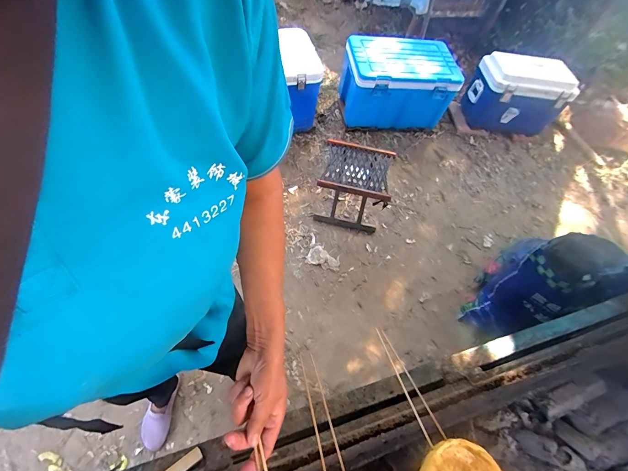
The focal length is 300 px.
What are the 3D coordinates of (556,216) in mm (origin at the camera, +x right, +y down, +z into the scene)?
(1285, -103, 1634)

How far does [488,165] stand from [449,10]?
0.905 metres

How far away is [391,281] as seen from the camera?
139.3cm

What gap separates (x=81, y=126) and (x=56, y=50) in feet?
0.104

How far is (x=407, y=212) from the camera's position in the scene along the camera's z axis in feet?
5.196

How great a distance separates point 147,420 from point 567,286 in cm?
138.9

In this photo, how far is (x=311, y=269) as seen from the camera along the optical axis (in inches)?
55.60

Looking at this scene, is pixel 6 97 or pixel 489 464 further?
pixel 489 464

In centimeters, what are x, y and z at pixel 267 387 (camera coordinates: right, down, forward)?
(-5.8, 19.0, 37.9)

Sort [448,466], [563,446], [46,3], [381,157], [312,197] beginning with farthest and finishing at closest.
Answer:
1. [312,197]
2. [381,157]
3. [563,446]
4. [448,466]
5. [46,3]

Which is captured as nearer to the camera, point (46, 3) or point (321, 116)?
point (46, 3)

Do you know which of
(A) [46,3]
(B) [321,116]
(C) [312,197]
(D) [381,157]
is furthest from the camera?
(B) [321,116]

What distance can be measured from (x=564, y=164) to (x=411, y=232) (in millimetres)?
1197

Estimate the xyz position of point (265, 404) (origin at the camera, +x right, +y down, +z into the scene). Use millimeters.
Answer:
(-59, 207, 372)

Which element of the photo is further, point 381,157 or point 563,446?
point 381,157

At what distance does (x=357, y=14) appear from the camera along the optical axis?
207.2 cm

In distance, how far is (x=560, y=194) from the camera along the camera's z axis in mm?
1683

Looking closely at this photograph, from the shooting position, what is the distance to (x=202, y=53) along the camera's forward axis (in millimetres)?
168

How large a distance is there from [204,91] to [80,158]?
0.075 metres

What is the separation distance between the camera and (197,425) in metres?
1.071

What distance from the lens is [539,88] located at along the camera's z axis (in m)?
1.770

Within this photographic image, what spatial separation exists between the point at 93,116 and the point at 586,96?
9.342 ft

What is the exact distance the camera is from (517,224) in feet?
5.254
